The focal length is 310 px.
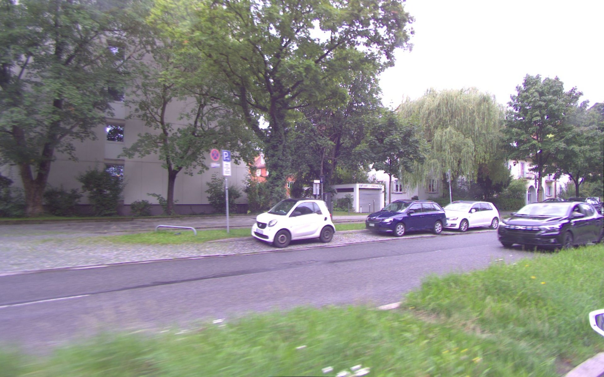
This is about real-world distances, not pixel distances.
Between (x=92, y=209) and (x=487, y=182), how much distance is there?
116 feet

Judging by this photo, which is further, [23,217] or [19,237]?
[23,217]

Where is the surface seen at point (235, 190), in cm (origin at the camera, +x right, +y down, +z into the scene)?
(-471, 0, 2104)

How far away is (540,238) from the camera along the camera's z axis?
375 inches

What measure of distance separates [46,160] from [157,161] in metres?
5.77

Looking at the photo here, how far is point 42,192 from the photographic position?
57.5ft

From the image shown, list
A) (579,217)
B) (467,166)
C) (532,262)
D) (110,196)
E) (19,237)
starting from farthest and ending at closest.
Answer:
(467,166) > (110,196) > (19,237) > (579,217) > (532,262)

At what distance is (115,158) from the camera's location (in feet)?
67.6

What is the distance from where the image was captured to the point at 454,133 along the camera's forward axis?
27.8 m

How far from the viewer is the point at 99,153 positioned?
20.1 meters

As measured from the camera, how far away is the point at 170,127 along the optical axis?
20.9 metres

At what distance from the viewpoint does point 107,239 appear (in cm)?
1019

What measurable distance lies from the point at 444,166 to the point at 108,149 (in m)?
25.7

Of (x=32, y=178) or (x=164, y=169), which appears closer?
(x=32, y=178)

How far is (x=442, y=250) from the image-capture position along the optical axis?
8.70m

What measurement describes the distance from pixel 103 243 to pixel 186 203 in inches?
471

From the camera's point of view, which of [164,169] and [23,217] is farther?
[164,169]

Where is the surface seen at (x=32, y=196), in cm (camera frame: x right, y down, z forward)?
(-1392, 26, 1585)

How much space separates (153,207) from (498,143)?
28598mm

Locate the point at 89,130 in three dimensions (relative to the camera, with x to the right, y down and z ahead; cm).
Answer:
(-1141, -309, 1644)

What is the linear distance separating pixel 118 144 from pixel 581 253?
926 inches

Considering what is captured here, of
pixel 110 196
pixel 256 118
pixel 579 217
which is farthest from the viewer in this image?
pixel 110 196

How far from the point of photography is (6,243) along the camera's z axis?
30.0 ft
